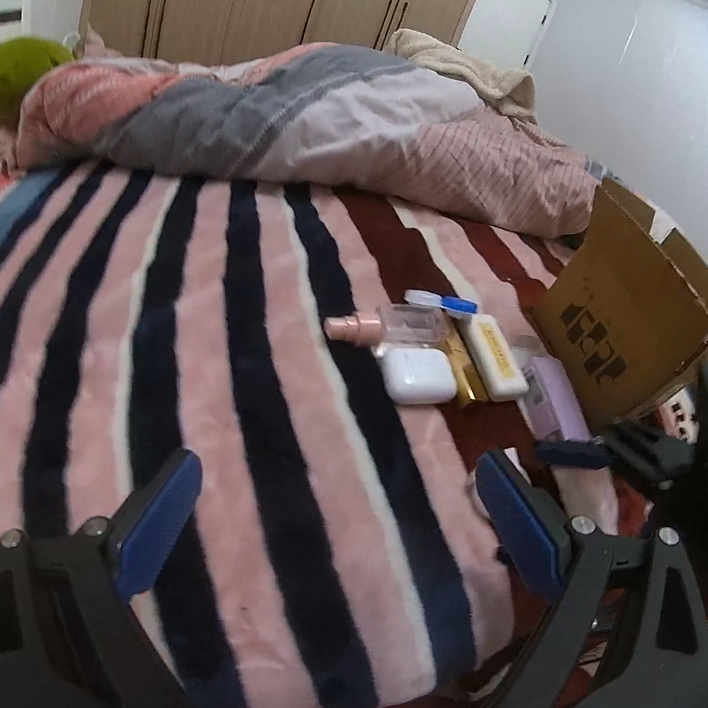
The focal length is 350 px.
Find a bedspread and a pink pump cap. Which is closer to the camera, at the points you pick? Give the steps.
Bedspread: pixel (333, 114), depth: about 35.2 cm
Pink pump cap: pixel (358, 328), depth: about 24.4 cm
Comparison: 24.4 < 35.2
Closer: pink pump cap
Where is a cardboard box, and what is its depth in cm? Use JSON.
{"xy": [637, 310], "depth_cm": 20.9}
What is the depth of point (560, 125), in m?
1.50
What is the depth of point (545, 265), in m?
0.43
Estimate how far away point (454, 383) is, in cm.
24.0
